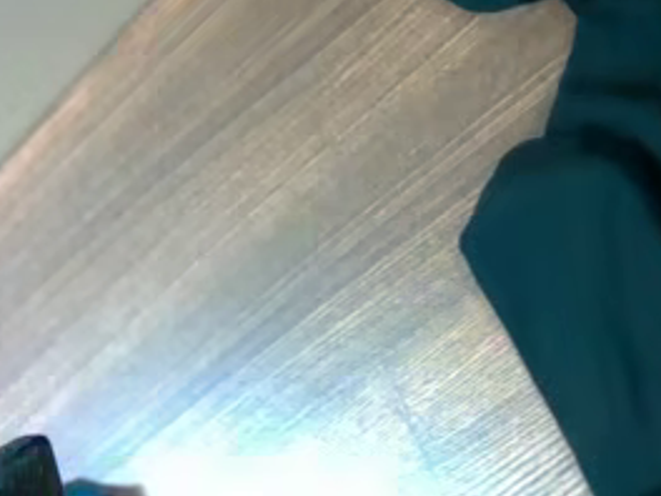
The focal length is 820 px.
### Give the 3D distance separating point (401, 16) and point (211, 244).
Around 16.7 centimetres, point to point.

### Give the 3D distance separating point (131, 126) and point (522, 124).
Around 26.2 centimetres, point to point.

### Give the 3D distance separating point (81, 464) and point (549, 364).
Around 30.7 centimetres, point to point.

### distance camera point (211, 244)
The depth is 47.8 centimetres.

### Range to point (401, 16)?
The depth is 41.7 centimetres.

